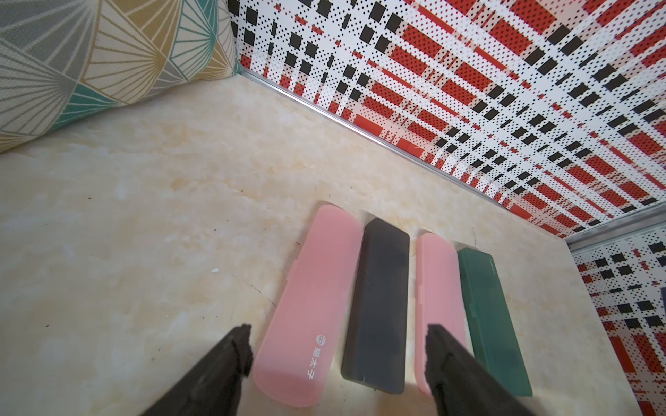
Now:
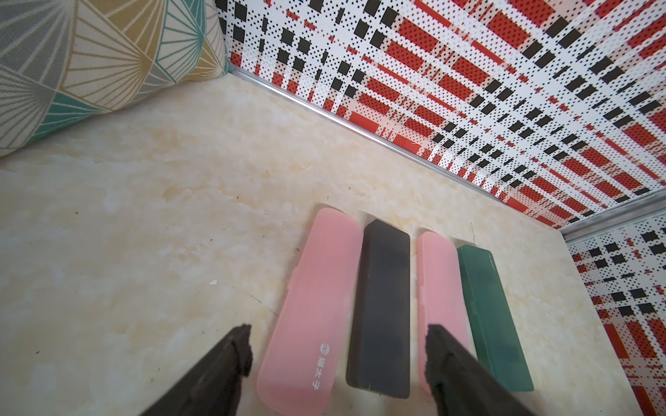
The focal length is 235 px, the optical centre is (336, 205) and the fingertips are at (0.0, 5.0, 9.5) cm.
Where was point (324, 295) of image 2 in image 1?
[322, 289]
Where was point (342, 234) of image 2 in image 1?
[342, 231]
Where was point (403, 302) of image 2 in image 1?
[401, 301]
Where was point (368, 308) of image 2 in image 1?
[366, 303]
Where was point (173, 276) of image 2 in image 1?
[177, 262]
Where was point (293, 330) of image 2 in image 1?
[290, 320]
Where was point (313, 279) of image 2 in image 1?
[311, 272]
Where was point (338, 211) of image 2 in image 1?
[339, 209]
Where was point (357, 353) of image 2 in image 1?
[353, 347]
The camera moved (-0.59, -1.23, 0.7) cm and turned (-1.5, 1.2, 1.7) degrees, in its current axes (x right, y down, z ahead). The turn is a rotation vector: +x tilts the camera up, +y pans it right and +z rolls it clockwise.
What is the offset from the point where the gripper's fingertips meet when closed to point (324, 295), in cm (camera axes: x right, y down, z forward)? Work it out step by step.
Same point in image 1: (322, 289)
Lens distortion: small
Without the rotation = (322, 289) rotated by (1.5, -1.2, -1.7) degrees = (320, 283)
Parallax in y = 283 - 295 = -12 px
Pixels from centre = 283 - 205 = 78 px
Depth = (focal length × move down - pixels from centre × move ahead) / parallax = (235 × (-1.23) - 78 × 0.7) / (-12) = (-289.05 - 54.6) / (-12) = -343.65 / (-12) = 28.6 cm
Right of the camera ≈ -1.4 cm
Down from the camera ≈ 10.4 cm
Offset = (right, down, depth) - fingertips = (-1.4, 10.4, 28.6) - (0.0, 5.0, 9.5) = (-1.4, 5.4, 19.1) cm
If I closed now, would that point be between the fingertips? no
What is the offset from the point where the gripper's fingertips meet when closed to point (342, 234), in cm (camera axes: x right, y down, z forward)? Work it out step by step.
Same point in image 1: (342, 231)
Lens distortion: small
Without the rotation = (342, 231) rotated by (1.5, -1.2, -1.7) degrees = (338, 225)
Parallax in y = 225 - 234 = -9 px, too small to triangulate
Estimated depth ≈ 32.6 cm
Right of the camera ≈ 0.8 cm
Down from the camera ≈ 3.8 cm
Offset = (right, down, depth) - fingertips = (0.8, 3.8, 32.6) - (0.0, 5.0, 9.5) = (0.8, -1.2, 23.1) cm
If I closed now, would that point be between the fingertips? no
